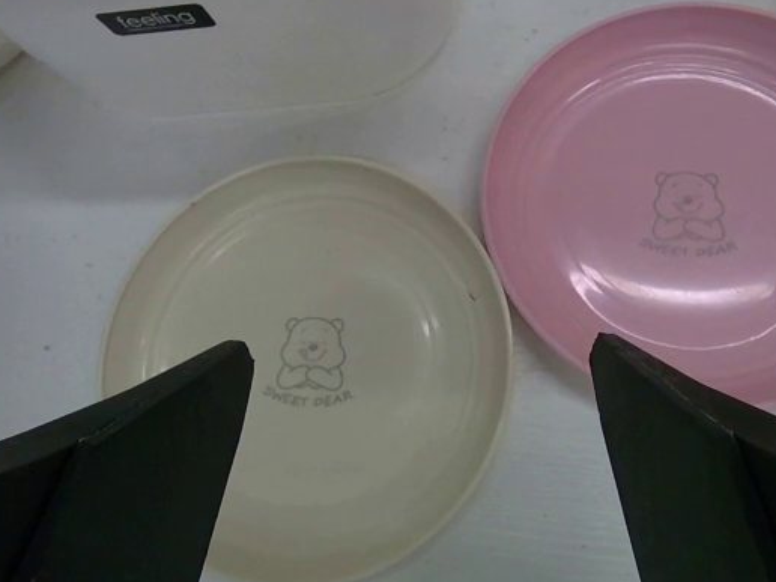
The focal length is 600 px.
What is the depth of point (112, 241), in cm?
32.8
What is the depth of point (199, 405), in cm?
11.7
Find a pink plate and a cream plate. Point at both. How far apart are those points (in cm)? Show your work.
Pink plate: at (701, 202), depth ~ 29.2 cm
Cream plate: at (318, 360), depth ~ 29.7 cm
Offset in the image plane ~ 20.5 cm
Depth offset = 29.7 - 29.2 = 0.5 cm
Straight-line distance = sqrt(offset in the image plane**2 + depth offset**2) = sqrt(20.5**2 + 0.5**2) = 20.5 cm
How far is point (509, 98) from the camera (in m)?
0.292
